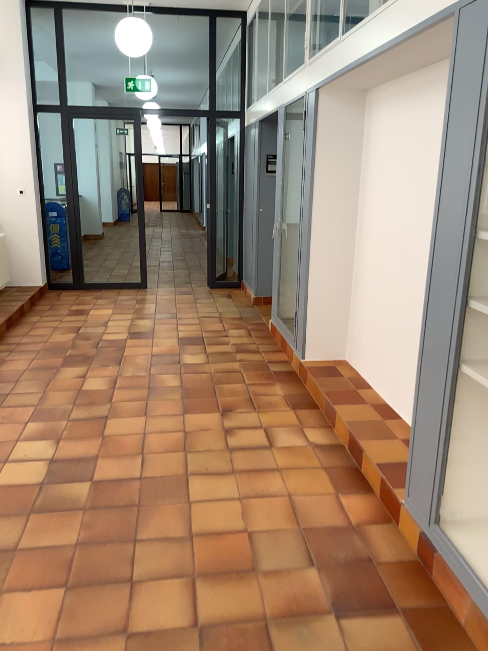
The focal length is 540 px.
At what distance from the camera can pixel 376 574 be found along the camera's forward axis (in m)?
2.19

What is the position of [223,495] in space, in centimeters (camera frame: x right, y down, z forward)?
(-10, 88, 269)

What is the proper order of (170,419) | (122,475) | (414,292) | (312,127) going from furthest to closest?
(312,127) > (170,419) > (414,292) > (122,475)

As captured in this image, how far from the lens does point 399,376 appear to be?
3.31m

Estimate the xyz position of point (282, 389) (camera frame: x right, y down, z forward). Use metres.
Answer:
(0.29, 0.53, 4.06)

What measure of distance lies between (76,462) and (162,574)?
40.5 inches

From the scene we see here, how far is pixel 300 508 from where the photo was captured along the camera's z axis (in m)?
2.60

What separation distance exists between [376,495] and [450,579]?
0.69 metres

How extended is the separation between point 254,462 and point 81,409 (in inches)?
52.1

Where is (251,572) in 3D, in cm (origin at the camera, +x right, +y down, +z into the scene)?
(3, 103, 219)

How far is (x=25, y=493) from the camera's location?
269cm

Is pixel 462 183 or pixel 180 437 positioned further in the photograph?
pixel 180 437

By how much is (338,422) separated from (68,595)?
74.0 inches

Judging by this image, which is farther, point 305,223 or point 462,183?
point 305,223

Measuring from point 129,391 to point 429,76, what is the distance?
2794mm

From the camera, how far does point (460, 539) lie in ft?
7.09

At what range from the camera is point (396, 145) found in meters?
3.39

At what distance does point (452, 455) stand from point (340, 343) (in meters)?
2.23

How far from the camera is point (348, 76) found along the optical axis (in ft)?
11.8

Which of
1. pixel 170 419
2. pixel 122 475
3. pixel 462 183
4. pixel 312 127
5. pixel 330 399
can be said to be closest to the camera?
pixel 462 183

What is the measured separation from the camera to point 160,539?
237cm

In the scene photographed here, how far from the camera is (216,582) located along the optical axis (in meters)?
2.13

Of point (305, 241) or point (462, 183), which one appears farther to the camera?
point (305, 241)
